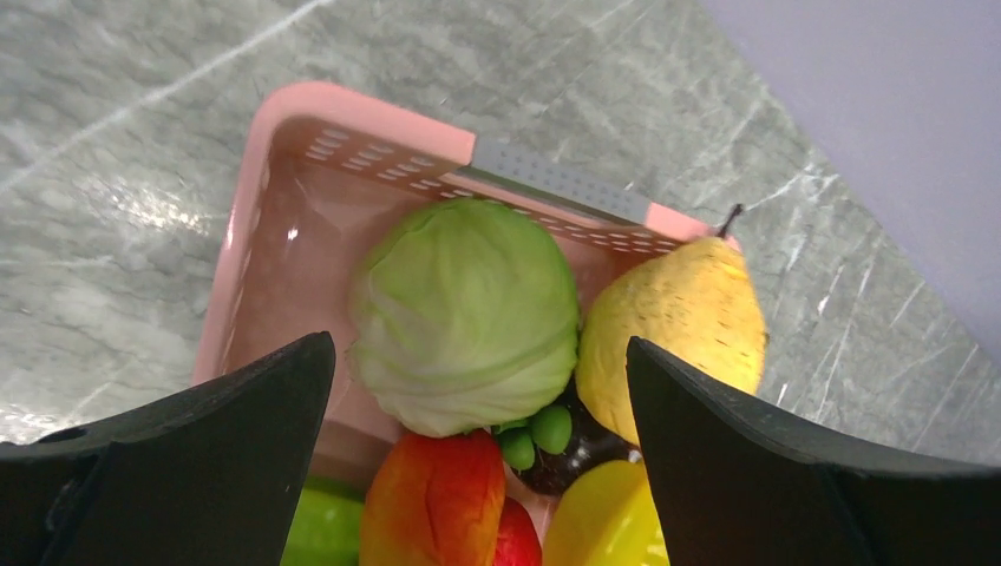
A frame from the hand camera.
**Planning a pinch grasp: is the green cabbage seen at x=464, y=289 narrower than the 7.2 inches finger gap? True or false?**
true

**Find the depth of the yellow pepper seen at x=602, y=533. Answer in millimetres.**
201 millimetres, roughly.

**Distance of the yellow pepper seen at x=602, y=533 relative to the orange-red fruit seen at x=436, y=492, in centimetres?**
7.2 centimetres

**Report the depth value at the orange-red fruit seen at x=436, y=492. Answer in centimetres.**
Somewhere near 17.8 centimetres.

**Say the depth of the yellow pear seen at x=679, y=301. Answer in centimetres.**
About 18.7 centimetres from the camera.

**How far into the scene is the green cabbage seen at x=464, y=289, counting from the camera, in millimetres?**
I'd say 176 millimetres.

